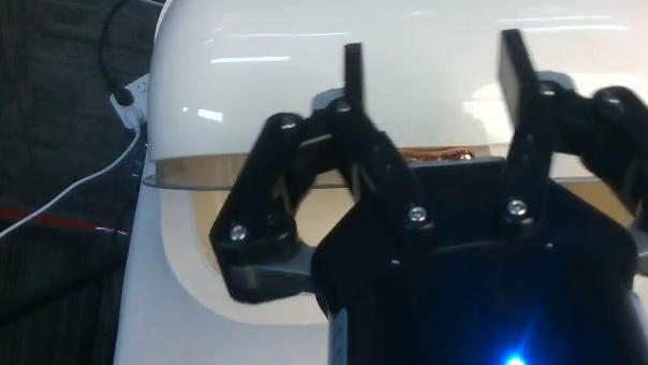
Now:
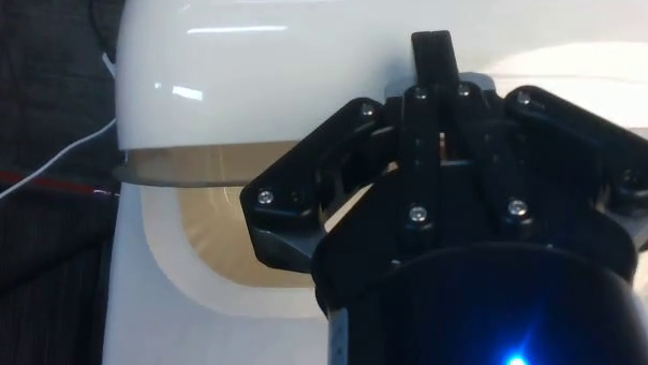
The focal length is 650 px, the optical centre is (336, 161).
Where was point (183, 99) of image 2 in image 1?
[207, 120]
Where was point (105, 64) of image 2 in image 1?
[113, 105]
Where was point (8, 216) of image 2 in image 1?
[11, 252]
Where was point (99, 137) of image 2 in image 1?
[104, 175]
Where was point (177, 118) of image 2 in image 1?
[201, 135]
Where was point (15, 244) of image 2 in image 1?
[17, 280]
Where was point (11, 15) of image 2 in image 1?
[23, 58]
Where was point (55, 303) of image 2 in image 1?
[54, 339]
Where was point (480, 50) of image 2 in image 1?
[463, 79]
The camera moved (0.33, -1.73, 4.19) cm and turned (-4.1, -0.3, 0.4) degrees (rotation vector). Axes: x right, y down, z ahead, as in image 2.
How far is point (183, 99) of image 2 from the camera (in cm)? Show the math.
Same point in image 1: (207, 120)
Lens distortion: small
Corrected for the turn = (207, 120) rotated by (4.1, 0.3, -0.4) degrees = (209, 74)
Shift in x = 209 - 183 = 26 px
Pixels from centre = 209 - 336 = -127 px
Depth = (focal length × move right - pixels from centre × move ahead) / shift = (650 × 0.33 - (-127) × 4.19) / 26 = (214.5 - (-532.13)) / 26 = 746.63 / 26 = 28.7 cm
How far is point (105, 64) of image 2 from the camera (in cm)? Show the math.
Same point in image 1: (113, 105)
Lens distortion: small
Corrected for the turn = (113, 105) rotated by (4.1, 0.3, -0.4) degrees = (114, 59)
Shift in x = 114 - 105 = 9 px, too small to triangulate
Estimated depth ≈ 136.3 cm
